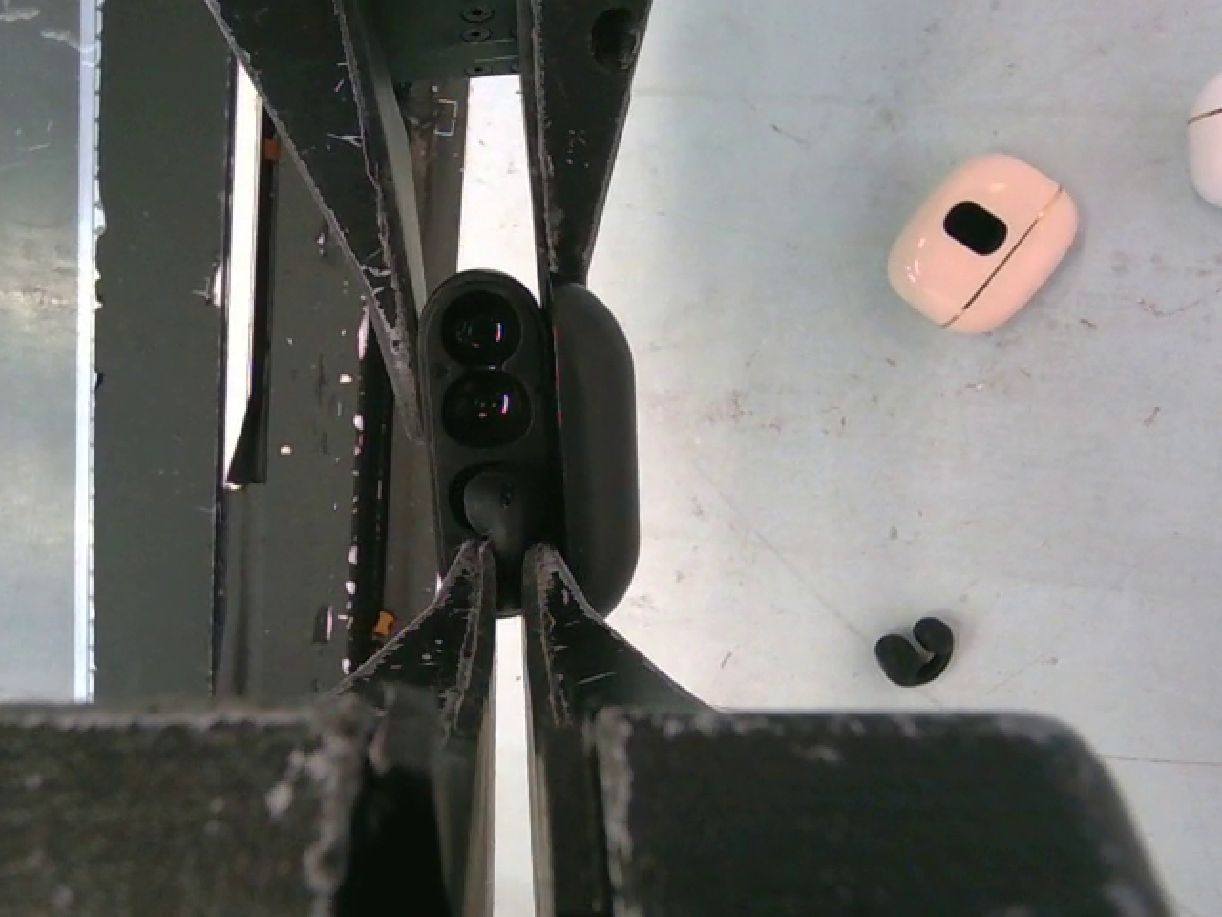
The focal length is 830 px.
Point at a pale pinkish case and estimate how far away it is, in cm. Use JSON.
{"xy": [982, 243], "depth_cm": 25.5}
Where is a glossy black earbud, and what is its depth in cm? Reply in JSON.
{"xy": [915, 658], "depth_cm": 28.6}
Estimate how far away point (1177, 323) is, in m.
0.267
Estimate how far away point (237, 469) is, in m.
0.337
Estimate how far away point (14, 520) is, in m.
0.362
